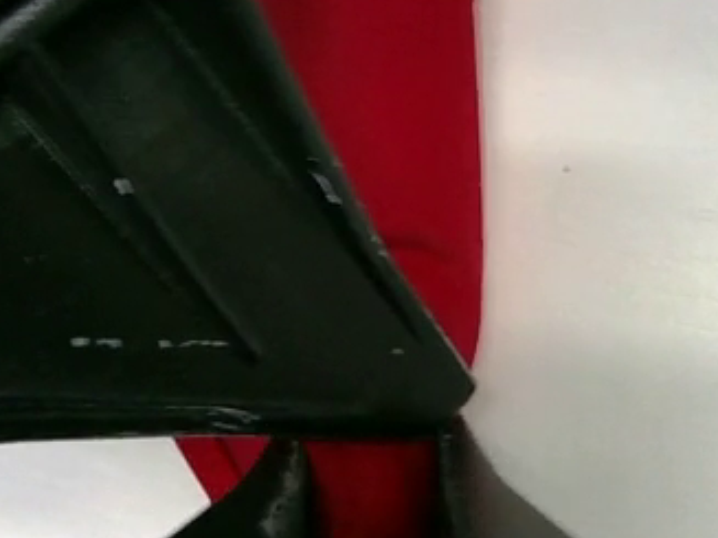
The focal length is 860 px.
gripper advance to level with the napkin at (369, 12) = 57 millimetres
